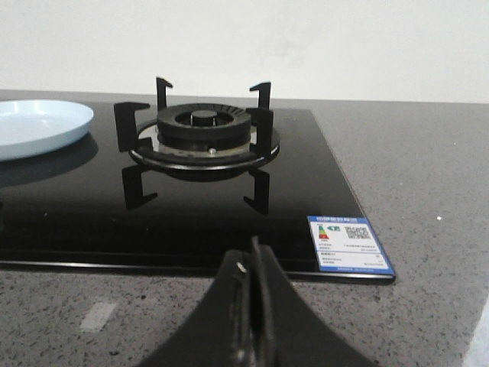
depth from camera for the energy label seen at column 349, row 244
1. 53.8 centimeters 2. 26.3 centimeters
2.
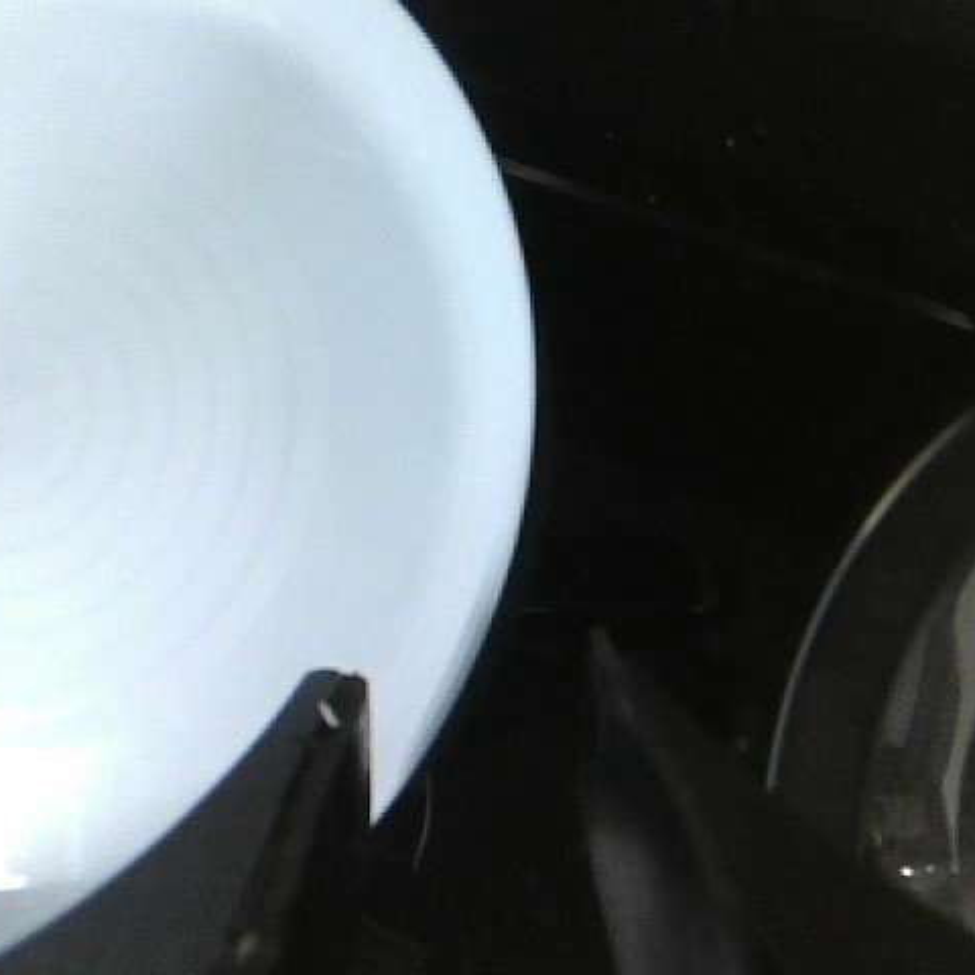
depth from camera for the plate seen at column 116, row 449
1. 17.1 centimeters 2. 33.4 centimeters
1.
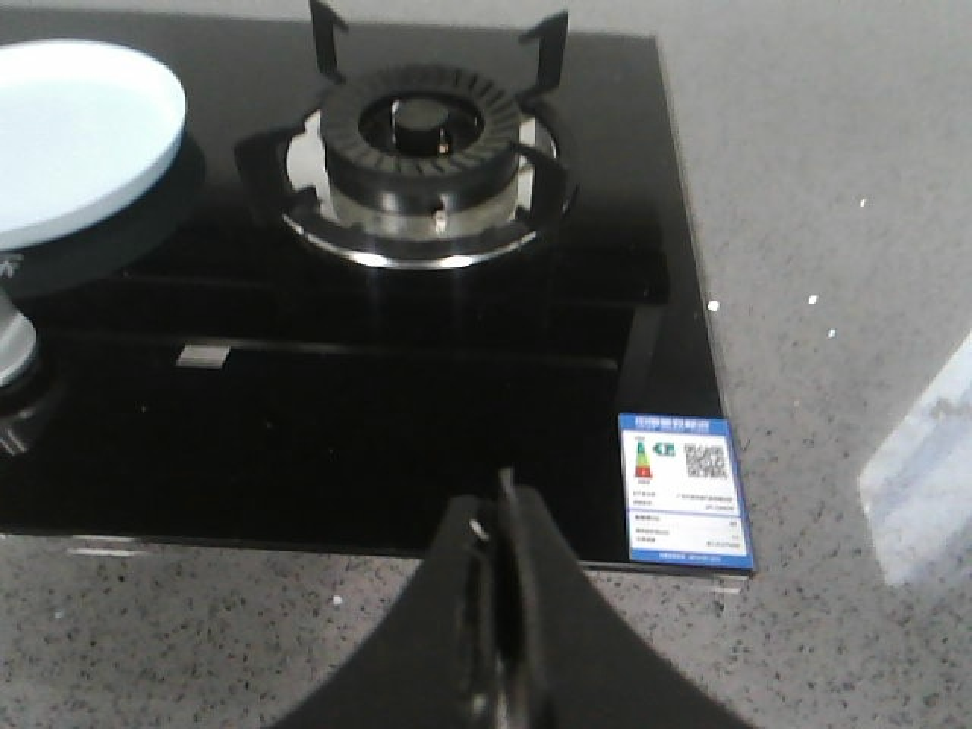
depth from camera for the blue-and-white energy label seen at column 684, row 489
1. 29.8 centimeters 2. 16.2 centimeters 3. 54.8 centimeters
1.
